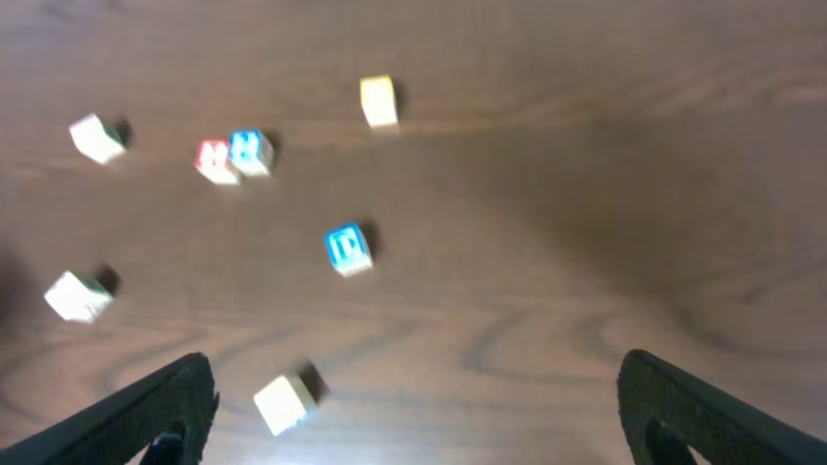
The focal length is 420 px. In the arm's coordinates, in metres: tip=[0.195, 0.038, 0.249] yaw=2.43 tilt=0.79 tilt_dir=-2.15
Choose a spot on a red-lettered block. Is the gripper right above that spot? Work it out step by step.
Red-lettered block: at (213, 165)
Spot straight below the gripper: (452, 384)
Error right in the picture ~ -0.219 m
Error up in the picture ~ 0.191 m
Picture right, in the arm's axes = (cos(yaw), sin(yaw)) = (cos(2.43), sin(2.43)) = (-0.757, 0.653)
Picture up, in the arm's axes = (-sin(yaw), cos(yaw)) = (-0.653, -0.757)
Move = error right * picture right + error up * picture up = -0.219 * (-0.757, 0.653) + 0.191 * (-0.653, -0.757) = (0.041, -0.288) m
New position = tip + move = (0.195, 0.038) + (0.041, -0.288) = (0.236, -0.250) m
Length of the move = sqrt(0.041**2 + (-0.288)**2) = 0.291 m
Lined up (within 0.02 m)? 0.291 >= 0.02, so no
